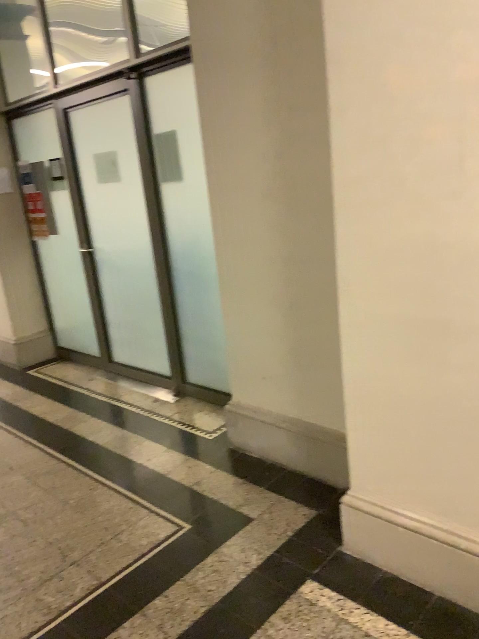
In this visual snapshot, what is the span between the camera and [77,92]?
3.74 metres

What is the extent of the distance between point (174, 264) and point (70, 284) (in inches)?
57.5

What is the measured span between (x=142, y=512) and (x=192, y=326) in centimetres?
141

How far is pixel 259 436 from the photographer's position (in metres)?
2.87

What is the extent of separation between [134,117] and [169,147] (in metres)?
0.37

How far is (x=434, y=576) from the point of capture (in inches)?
73.7

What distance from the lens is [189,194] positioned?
333 cm

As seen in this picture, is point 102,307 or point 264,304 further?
point 102,307

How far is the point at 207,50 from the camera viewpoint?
2424mm

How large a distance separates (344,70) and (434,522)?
152 cm

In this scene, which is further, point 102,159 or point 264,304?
point 102,159

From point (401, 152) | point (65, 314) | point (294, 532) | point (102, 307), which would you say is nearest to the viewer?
point (401, 152)

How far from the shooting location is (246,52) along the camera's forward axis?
2303 mm

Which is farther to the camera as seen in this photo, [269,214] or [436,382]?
[269,214]

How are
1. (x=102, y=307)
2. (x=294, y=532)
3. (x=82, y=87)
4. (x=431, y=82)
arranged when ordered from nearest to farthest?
(x=431, y=82) → (x=294, y=532) → (x=82, y=87) → (x=102, y=307)

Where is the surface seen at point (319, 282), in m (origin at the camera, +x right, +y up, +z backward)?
(0.36, 0.14, -2.38)

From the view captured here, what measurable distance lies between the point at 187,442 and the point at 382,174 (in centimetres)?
203

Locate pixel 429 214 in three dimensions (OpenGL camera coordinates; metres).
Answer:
(0.57, 0.29, -1.58)

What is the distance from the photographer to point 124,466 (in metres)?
2.91

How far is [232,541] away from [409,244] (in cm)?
142

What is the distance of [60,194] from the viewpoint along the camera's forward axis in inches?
175

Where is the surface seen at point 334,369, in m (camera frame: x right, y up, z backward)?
(0.44, -0.26, -2.46)

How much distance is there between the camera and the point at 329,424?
2.55 meters
